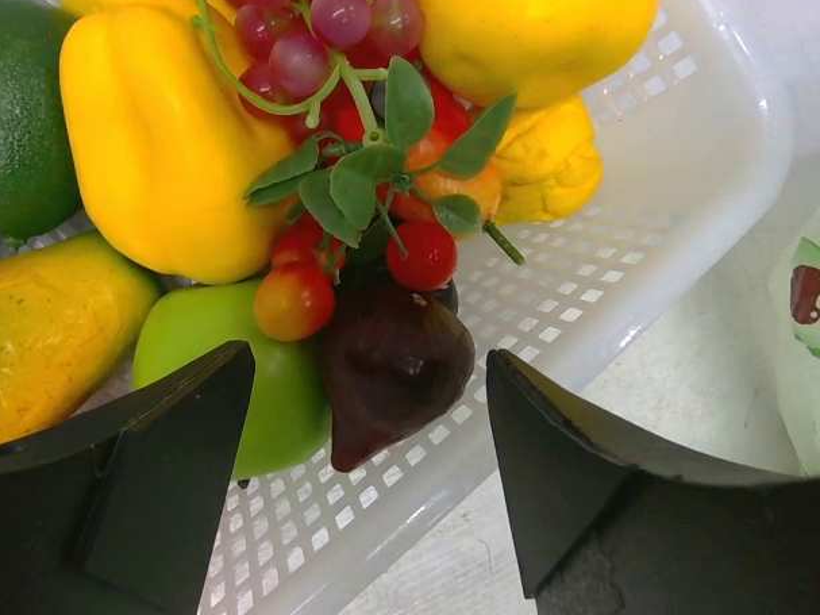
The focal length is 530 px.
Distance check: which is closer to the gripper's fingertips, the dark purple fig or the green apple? The dark purple fig
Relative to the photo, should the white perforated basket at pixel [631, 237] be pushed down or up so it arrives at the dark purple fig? Down
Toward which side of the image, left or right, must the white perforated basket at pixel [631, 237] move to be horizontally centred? Left
